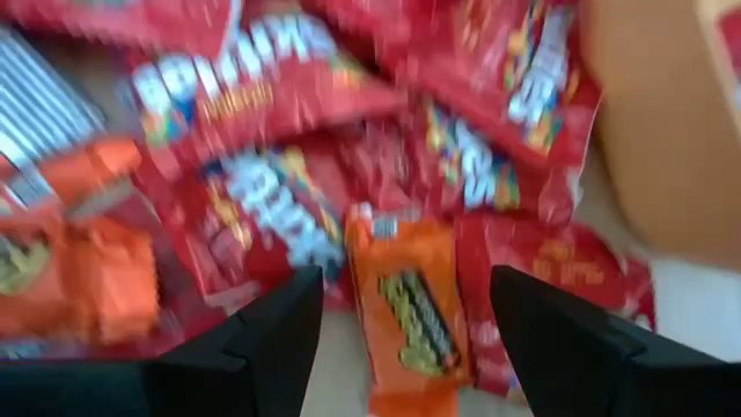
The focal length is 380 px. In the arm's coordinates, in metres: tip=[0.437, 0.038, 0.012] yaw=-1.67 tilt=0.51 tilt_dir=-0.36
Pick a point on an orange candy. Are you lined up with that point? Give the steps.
Orange candy: at (406, 304)
Where the gripper would land: (408, 274)
Offset right in the image ≈ -0.001 m
Offset up in the image ≈ -0.008 m
Image right, in the arm's axes = (cos(yaw), sin(yaw)) = (cos(-1.67), sin(-1.67)) = (-0.099, -0.995)
Image up, in the arm's axes = (-sin(yaw), cos(yaw)) = (0.995, -0.099)
Move = offset right × image right + offset up × image up = -0.001 × (-0.099, -0.995) + (-0.008) × (0.995, -0.099) = (-0.008, 0.002) m
New position = tip + move = (0.437, 0.038) + (-0.008, 0.002) = (0.429, 0.040) m
Distance to move = √((-0.008)² + 0.002²) = 0.008 m
Lined up (within 0.02 m)? 0.008 < 0.02, so yes
